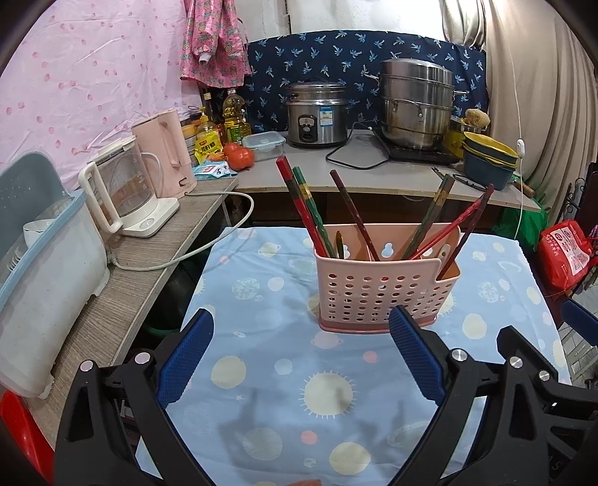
Q: is the blue patterned tablecloth at pixel column 269, row 374 more distant from the lens than point column 295, row 237
A: No.
Q: What is the depth value of point column 292, row 138? Round it.
A: About 85 centimetres.
Q: Is point column 180, row 247 less than 20 centimetres out from the lens?
A: No.
Q: How far does point column 295, row 402 lie from the point of view of this shot? Round it.
A: About 24 centimetres.
